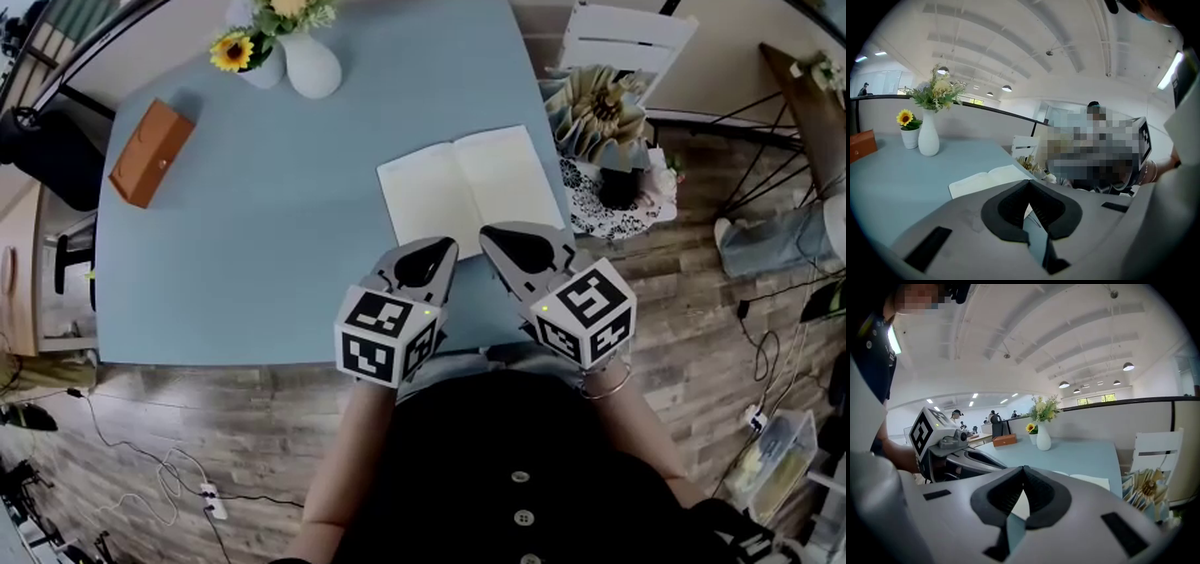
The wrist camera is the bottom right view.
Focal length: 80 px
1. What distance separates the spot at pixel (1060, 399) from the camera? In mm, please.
Roughly 5555 mm.
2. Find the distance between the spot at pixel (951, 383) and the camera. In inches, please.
Depth: 73.7 in.
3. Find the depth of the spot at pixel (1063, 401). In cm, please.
It's roughly 546.7 cm from the lens.
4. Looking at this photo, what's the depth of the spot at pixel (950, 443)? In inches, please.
About 4.4 in from the camera.
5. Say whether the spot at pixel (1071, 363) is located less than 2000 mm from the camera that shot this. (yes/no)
no
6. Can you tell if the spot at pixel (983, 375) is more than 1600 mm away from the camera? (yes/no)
yes
